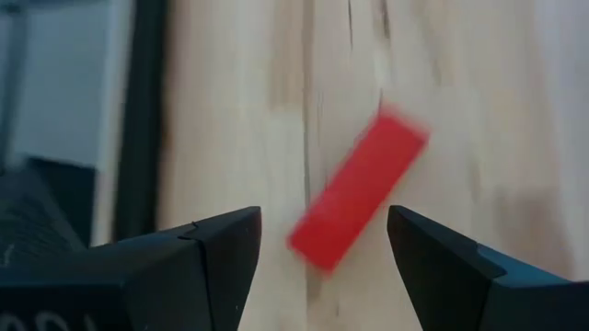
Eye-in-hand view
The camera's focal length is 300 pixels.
The TCP must translate sideways to align with the red block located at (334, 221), by 0.9cm right.
Along the tool axis, the red block sits beyond the tool tip by 3.9cm.
In the end effector's frame, the red block's up/down displacement from the approach line is 2.2cm down.
